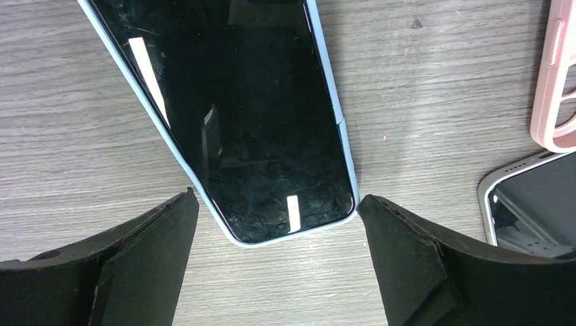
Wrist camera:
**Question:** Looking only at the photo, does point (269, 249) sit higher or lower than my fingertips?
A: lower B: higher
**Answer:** A: lower

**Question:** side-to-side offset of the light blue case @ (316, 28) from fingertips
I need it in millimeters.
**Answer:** Right 14 millimeters.

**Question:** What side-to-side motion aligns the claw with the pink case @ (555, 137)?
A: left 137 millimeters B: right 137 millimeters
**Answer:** B: right 137 millimeters

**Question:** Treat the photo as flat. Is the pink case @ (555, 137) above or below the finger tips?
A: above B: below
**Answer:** A: above

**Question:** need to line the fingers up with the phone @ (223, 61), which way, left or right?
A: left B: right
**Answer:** A: left

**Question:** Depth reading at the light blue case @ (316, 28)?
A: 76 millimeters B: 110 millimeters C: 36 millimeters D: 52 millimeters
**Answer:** B: 110 millimeters

